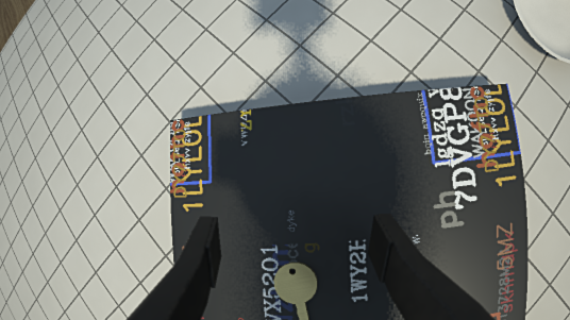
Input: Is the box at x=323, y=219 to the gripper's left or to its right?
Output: right
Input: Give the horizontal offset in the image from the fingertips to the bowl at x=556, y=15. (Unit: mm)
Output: 226 millimeters to the right
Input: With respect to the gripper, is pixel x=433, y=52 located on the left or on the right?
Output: right
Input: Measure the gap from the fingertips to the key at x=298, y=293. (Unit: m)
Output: 0.07 meters
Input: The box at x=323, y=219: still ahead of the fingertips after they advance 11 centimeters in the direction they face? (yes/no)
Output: no
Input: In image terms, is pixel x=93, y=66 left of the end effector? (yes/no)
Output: yes
